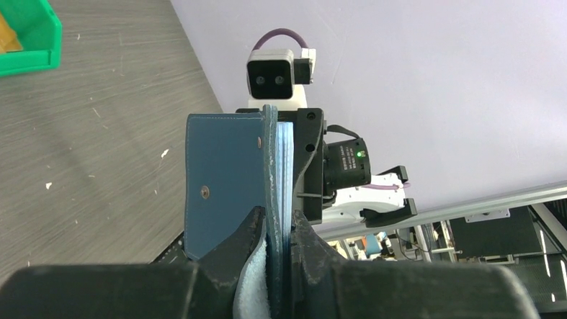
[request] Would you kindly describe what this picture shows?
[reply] A dark gripper holds a bluish, flat, folded-looking item above a grey wood-grain surface, with a green container in the corner and black and white robotic equipment beside a pale wall.
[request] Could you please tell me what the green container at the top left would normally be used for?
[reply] Holding or storing items.
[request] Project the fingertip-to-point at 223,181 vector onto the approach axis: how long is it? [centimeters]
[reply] 2.4 centimetres
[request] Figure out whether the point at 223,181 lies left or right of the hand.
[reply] left
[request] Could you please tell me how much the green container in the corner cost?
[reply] I'm sorry, but the photo doesn't show what the green container cost.
